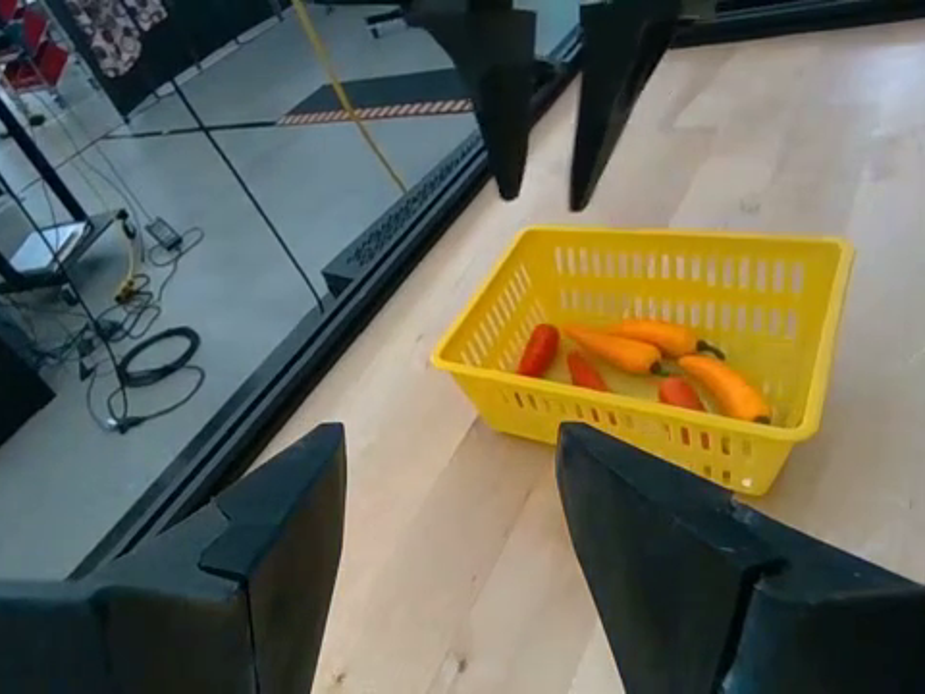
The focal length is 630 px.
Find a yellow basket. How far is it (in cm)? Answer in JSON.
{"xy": [748, 288], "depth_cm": 28.8}
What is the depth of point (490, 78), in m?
0.23
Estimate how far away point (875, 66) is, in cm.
44.9
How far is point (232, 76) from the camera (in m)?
4.74
